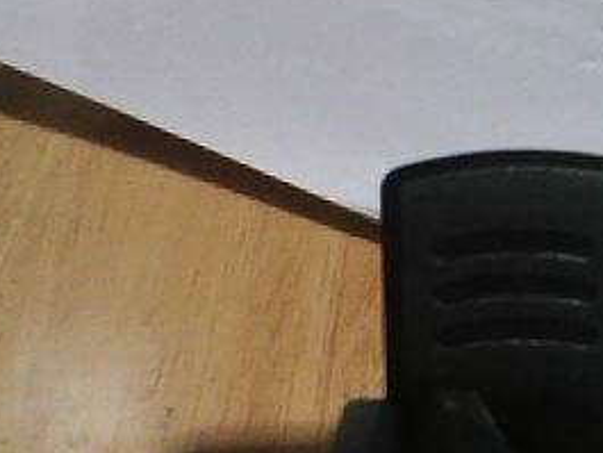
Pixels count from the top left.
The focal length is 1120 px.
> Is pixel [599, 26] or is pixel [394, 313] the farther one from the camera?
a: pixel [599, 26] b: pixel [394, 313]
a
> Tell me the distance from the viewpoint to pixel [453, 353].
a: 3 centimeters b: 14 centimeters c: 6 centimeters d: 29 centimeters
b
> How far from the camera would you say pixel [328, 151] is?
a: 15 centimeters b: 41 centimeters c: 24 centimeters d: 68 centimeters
c
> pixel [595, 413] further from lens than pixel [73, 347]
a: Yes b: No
b
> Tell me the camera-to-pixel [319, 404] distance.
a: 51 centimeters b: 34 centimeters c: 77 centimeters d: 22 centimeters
d
